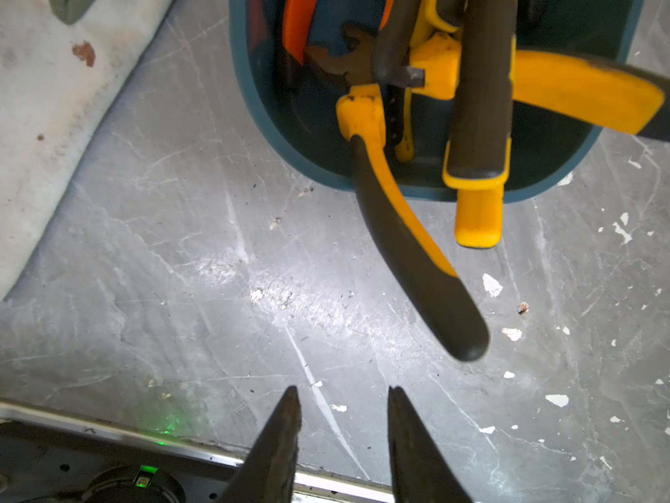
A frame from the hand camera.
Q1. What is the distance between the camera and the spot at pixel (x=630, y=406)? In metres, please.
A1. Around 0.271 metres.

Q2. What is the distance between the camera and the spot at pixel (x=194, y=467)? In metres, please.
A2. Around 0.216 metres.

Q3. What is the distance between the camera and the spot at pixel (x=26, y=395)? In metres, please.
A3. Around 0.194 metres.

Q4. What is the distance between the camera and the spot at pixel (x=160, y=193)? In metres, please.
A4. Around 0.170 metres.

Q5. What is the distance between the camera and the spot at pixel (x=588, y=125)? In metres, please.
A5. Around 0.123 metres.

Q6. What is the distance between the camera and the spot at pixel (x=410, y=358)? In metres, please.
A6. Around 0.224 metres.

